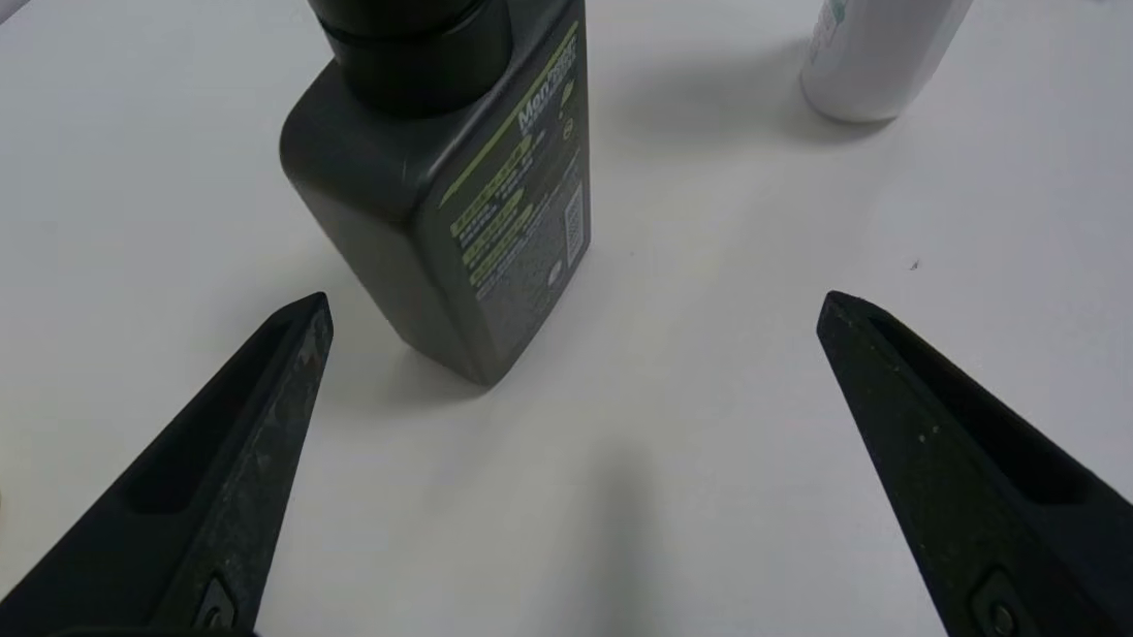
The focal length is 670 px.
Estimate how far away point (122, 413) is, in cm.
22.0
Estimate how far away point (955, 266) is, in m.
0.206
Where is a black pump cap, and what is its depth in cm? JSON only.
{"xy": [412, 9], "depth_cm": 10.1}
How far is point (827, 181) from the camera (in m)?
0.224
